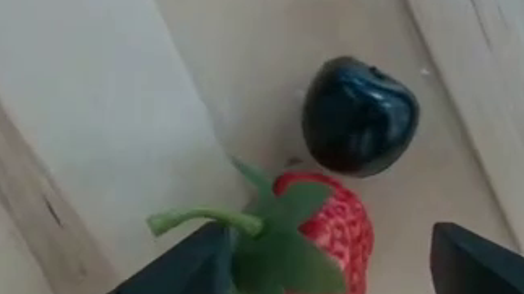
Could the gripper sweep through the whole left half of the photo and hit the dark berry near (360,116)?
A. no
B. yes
A
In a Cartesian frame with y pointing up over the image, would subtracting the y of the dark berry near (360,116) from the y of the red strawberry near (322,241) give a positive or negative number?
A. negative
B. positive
A
